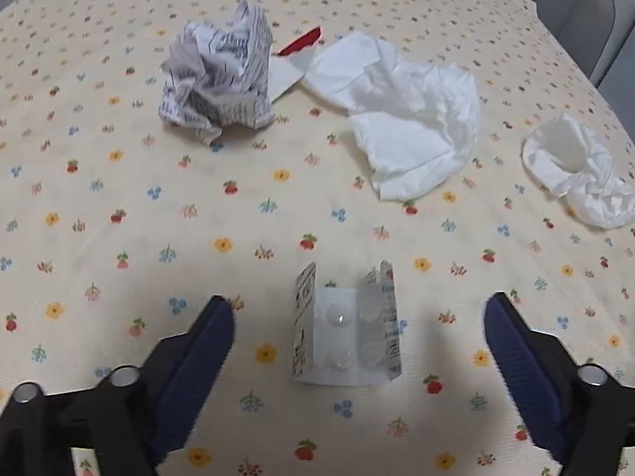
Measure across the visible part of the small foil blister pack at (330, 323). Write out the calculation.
Actual span ≈ 3.6 cm
Edge pixels: (294, 325), (397, 322)
Apparent span = √((397 − 294)² + (325 − 322)²) = 103 px
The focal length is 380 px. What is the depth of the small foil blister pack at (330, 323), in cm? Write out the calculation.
Depth = focal length × actual span / apparent span = 380 × 3.6 / 103 = 13.3 cm
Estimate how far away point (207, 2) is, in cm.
29.4
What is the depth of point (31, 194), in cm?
14.2
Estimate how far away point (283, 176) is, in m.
0.19
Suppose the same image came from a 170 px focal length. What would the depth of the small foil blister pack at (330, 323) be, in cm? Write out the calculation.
Depth = focal length × actual span / apparent span = 170 × 3.6 / 103 = 5.9 cm
